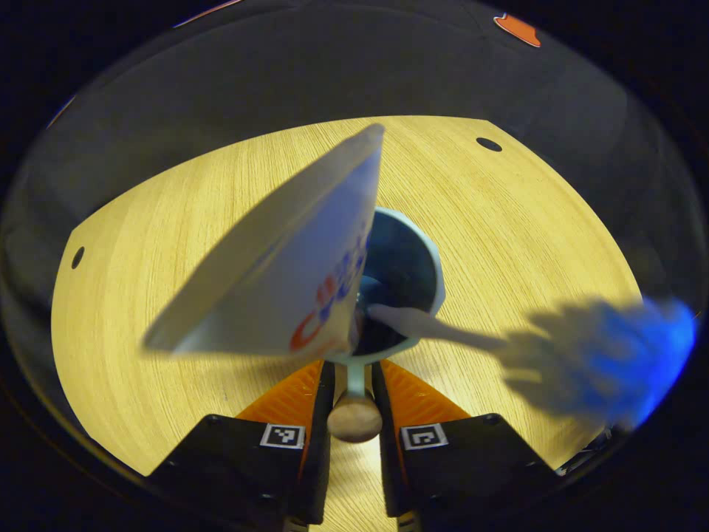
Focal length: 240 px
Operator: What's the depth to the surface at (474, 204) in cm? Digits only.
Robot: 27.8
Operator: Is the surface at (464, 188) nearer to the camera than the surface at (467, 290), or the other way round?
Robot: surface at (467, 290)
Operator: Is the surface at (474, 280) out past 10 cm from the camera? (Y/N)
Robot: Y
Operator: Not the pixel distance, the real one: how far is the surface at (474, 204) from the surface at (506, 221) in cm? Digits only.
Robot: 5.3
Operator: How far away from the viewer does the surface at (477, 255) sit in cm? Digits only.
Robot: 24.8
